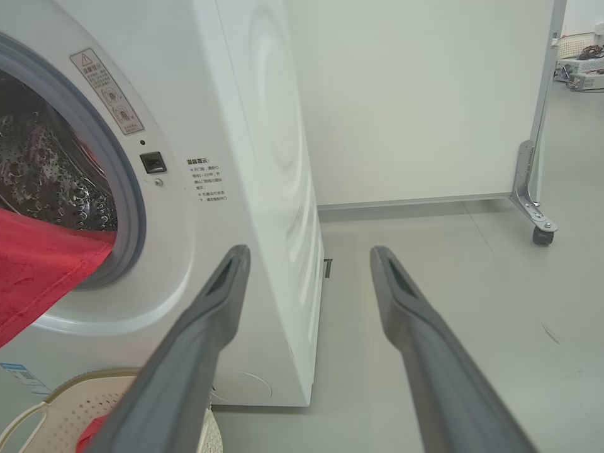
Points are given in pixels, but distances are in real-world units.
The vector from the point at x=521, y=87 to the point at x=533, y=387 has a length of 68.0cm.
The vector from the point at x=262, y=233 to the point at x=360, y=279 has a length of 51.8cm.
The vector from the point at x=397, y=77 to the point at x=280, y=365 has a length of 71.4cm.
